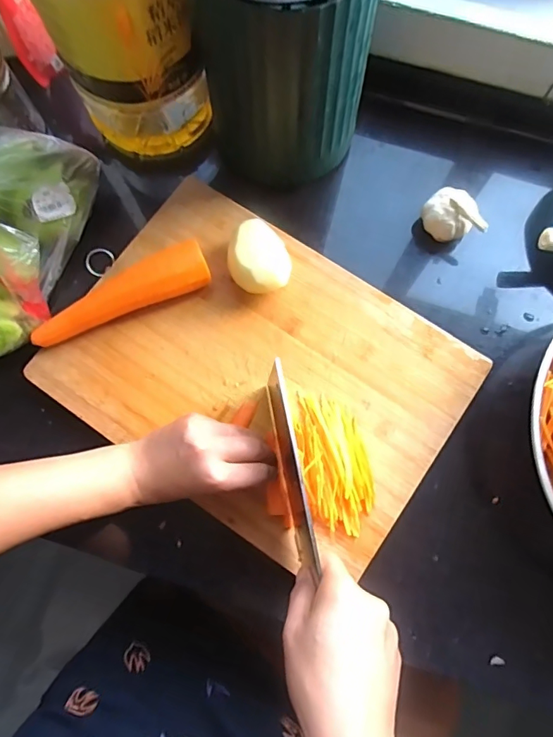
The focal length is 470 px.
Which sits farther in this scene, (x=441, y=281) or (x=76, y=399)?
(x=441, y=281)

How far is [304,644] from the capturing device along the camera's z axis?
0.980 feet

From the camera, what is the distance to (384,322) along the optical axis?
1.559 ft

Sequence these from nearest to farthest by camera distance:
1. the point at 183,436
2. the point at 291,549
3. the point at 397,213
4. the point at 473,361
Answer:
the point at 183,436, the point at 291,549, the point at 473,361, the point at 397,213

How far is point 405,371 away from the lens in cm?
46.3

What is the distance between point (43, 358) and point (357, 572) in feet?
1.171

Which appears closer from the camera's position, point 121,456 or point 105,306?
point 121,456

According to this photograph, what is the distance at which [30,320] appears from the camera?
45.2cm

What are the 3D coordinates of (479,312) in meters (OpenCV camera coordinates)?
(0.215, -0.059, 0.500)

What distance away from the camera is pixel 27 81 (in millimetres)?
528

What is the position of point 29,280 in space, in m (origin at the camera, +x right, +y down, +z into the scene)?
(-0.224, -0.080, 0.430)

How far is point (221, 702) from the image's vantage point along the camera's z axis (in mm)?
496

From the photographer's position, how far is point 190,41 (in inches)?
17.08

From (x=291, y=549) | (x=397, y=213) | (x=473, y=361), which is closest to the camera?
(x=291, y=549)

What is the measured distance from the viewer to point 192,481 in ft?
1.218

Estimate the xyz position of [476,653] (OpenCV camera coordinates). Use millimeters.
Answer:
(179, 256, 425)

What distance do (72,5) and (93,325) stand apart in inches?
10.45

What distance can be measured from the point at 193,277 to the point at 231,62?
183mm

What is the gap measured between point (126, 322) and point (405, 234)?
0.314 meters

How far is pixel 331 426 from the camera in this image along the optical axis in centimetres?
43.7

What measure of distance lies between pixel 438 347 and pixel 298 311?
0.142m

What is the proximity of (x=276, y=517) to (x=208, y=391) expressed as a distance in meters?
0.134
